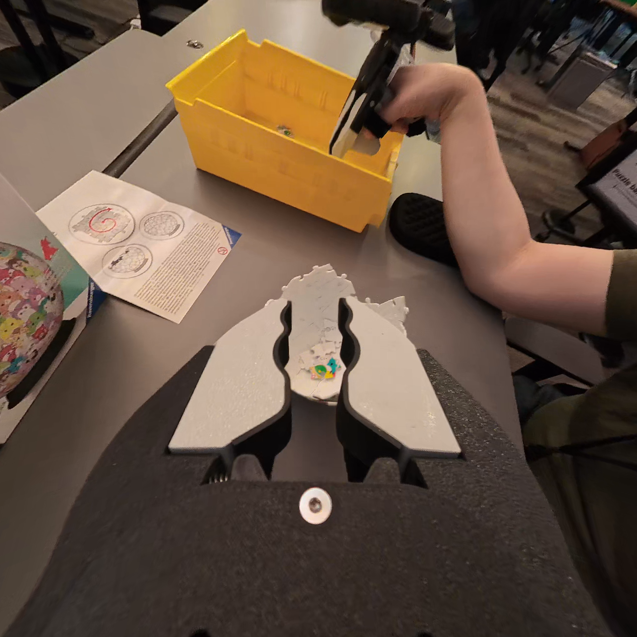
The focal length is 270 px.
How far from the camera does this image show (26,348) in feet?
0.687

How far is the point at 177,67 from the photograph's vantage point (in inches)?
19.59

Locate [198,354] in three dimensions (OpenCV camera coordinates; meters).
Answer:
(-0.041, 0.012, 0.090)

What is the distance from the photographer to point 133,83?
448 mm

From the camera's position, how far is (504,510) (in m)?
0.053

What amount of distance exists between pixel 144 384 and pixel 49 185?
28.5 cm

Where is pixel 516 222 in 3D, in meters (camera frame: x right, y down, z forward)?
(0.256, -0.124, 0.346)

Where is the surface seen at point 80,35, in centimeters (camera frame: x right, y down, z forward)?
(-142.9, -169.7, 160.2)

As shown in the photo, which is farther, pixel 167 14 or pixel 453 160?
pixel 167 14

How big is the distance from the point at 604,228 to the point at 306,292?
1072mm

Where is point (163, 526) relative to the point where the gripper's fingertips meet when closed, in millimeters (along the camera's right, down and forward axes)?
(-26, 44, -98)

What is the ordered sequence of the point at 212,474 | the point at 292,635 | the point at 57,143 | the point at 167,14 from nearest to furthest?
the point at 292,635 < the point at 212,474 < the point at 57,143 < the point at 167,14

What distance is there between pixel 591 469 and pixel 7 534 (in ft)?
1.906

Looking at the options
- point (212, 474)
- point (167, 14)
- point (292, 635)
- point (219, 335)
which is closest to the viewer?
point (292, 635)

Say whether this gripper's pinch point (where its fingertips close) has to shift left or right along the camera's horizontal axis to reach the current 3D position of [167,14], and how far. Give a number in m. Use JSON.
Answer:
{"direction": "left", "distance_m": 0.428}

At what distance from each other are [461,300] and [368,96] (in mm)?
300

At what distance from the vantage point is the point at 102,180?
0.346 metres

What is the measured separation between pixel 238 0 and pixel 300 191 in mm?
835

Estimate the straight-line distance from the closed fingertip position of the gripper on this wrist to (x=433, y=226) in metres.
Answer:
0.372

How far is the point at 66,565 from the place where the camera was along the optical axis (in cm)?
4.5

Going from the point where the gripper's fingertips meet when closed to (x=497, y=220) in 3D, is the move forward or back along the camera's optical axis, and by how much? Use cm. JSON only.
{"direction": "forward", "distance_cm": 20.2}

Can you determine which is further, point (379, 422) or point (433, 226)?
point (433, 226)

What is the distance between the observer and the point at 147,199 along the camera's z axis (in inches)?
13.71

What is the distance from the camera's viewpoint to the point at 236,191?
392mm

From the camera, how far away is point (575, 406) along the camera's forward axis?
405mm

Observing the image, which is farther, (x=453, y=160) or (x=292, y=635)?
(x=453, y=160)

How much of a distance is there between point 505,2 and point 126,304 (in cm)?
203.9
